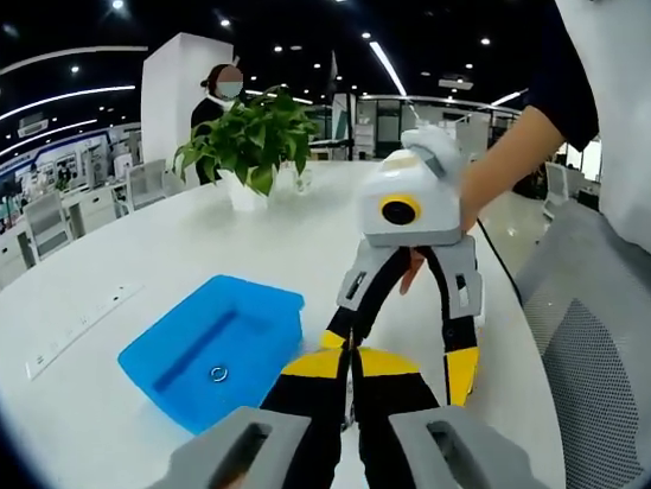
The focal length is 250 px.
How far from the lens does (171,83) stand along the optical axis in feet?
7.31

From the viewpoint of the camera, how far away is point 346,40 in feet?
10.48

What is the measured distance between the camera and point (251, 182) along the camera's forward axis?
58.0 cm

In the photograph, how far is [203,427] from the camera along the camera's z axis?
11.6 cm

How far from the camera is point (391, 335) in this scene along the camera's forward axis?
0.26 metres

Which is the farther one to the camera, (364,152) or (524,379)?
(364,152)

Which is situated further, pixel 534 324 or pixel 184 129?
pixel 184 129

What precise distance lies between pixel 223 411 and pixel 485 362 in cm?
24.1

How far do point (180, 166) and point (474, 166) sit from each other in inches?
24.61

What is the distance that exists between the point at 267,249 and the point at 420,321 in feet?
0.99

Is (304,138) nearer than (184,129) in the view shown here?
Yes

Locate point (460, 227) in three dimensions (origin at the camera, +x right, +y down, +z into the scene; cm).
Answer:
(9.4, -1.2, 15.7)

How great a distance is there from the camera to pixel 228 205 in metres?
0.75

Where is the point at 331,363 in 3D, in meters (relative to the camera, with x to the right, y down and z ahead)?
(0.002, 0.049, 0.096)

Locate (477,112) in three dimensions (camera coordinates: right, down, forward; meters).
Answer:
(3.513, -3.117, 4.490)

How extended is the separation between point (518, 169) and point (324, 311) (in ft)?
0.92

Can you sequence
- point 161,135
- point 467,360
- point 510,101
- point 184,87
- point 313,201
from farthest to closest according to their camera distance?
point 510,101, point 161,135, point 184,87, point 313,201, point 467,360

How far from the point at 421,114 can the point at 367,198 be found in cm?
603.8

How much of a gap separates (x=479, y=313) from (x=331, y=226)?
1.432 ft

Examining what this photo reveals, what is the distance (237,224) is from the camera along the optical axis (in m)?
0.59

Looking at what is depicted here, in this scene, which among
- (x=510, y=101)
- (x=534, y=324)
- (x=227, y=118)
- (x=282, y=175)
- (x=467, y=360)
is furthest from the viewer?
(x=510, y=101)

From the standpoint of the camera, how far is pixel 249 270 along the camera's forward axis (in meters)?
0.39

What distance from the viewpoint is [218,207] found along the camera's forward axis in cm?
74.5
